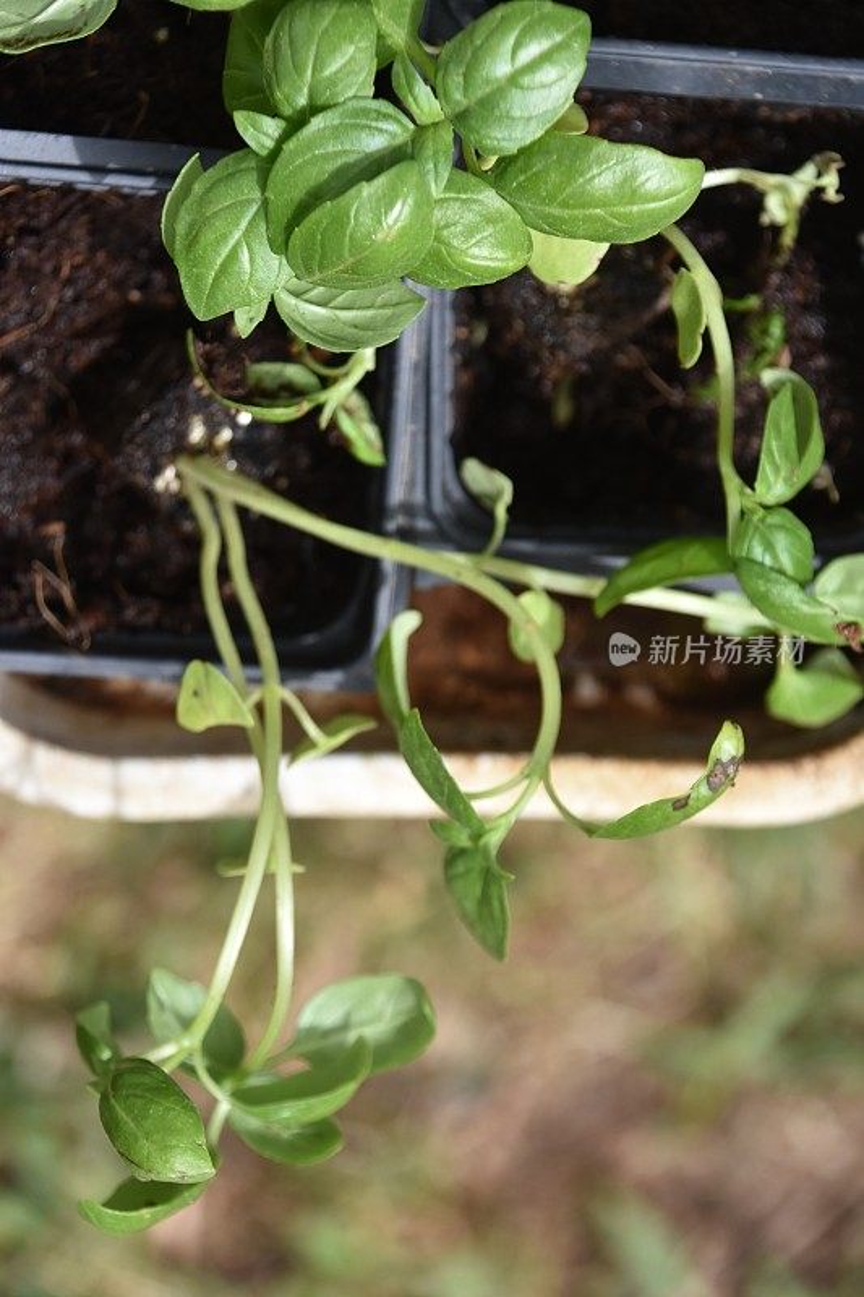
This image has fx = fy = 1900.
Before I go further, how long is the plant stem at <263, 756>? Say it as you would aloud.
Nine centimetres

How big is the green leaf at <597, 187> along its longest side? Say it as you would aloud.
Three centimetres

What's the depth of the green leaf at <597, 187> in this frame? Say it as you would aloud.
Twenty-five centimetres

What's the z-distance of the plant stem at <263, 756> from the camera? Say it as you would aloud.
Thirty-two centimetres

